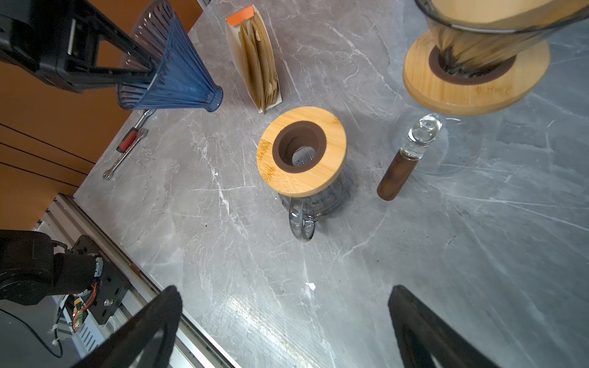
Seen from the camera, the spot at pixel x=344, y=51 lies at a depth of 40.0 cm.
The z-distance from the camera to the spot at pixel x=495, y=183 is 24.1 cm.
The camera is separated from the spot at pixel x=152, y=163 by 47.1 cm.
